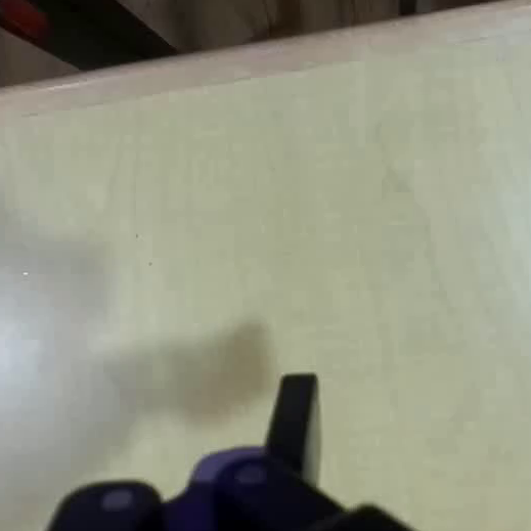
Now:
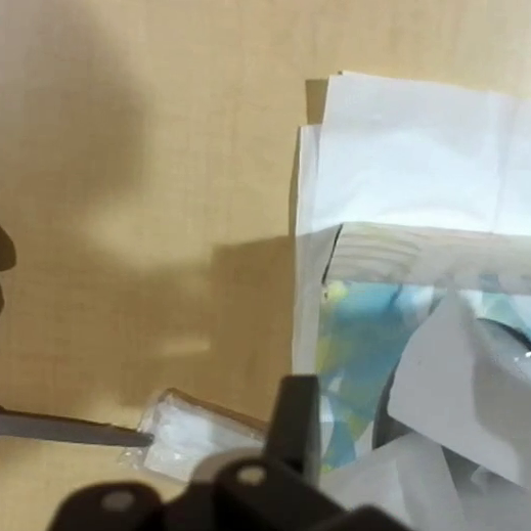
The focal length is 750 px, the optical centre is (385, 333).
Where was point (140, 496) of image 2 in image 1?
on the gripper
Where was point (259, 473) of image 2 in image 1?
on the gripper
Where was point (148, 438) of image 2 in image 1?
out of view
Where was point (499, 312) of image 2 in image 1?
out of view
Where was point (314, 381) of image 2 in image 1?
on the gripper
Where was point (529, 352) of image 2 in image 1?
out of view
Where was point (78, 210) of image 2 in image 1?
out of view
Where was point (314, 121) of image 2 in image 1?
out of view
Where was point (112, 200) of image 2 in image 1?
out of view
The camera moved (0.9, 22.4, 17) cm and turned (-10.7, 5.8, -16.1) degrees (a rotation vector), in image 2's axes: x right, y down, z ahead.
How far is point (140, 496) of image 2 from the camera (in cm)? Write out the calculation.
In image 1: it moves with the camera, so can't triangulate
Depth ≈ 11.0 cm
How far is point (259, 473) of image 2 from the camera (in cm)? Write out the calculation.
In image 1: it moves with the camera, so can't triangulate
Depth ≈ 11.7 cm
